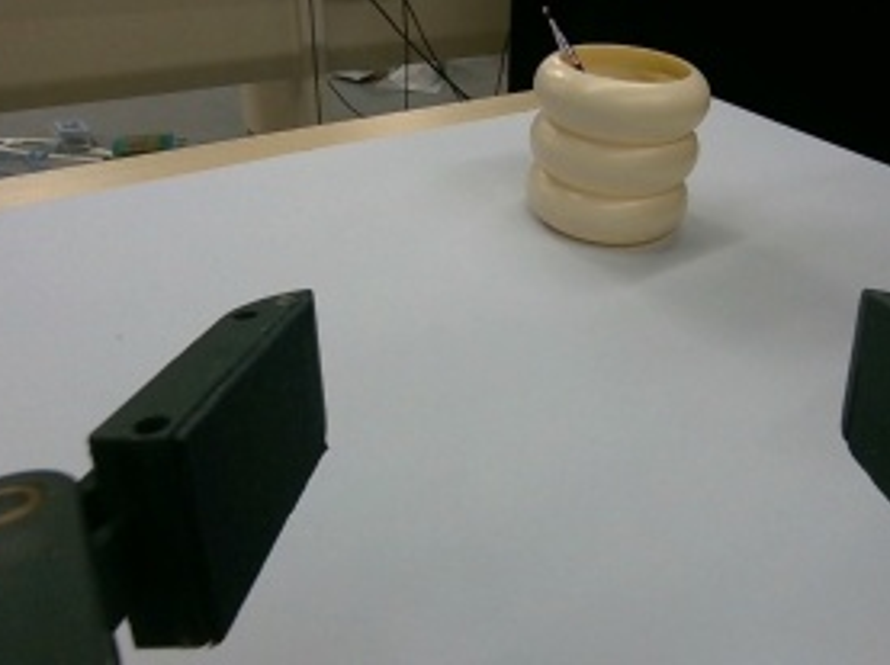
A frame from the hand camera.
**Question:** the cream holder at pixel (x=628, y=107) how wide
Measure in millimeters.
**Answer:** Around 97 millimetres.

